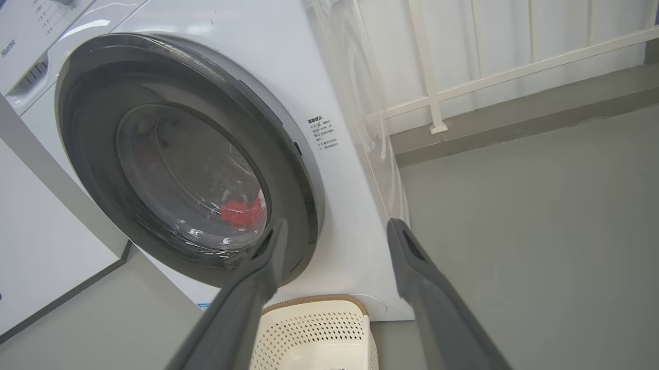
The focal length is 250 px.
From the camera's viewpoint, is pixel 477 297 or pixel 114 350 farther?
pixel 114 350

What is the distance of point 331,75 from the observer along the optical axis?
315 millimetres

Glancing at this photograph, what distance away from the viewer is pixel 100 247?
1.509 m

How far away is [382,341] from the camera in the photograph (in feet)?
1.749

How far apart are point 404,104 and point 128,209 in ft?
3.416

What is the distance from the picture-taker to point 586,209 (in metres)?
0.594

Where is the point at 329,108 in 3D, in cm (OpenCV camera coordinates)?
(0.4, -10.1, 32.5)

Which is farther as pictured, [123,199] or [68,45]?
[123,199]

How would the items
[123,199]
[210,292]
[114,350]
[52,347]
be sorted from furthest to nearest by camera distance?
[52,347]
[114,350]
[210,292]
[123,199]

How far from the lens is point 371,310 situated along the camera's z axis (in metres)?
0.536

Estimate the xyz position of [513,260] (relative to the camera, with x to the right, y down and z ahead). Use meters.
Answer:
(0.438, 0.175, 0.570)

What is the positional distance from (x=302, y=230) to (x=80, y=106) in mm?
377

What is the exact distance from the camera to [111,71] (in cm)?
30.6

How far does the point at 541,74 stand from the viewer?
1016mm

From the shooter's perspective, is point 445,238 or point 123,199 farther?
point 445,238

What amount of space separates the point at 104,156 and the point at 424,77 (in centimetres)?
107.9

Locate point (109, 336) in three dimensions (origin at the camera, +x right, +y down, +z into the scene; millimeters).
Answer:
(-887, 618, 975)

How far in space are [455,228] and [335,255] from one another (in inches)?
17.26

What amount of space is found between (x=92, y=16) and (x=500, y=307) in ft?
2.775

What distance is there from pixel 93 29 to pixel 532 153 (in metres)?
1.182

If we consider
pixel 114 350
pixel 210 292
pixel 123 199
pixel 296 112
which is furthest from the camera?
pixel 114 350

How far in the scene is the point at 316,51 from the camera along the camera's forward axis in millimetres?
293

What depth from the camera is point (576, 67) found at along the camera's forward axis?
97.2cm
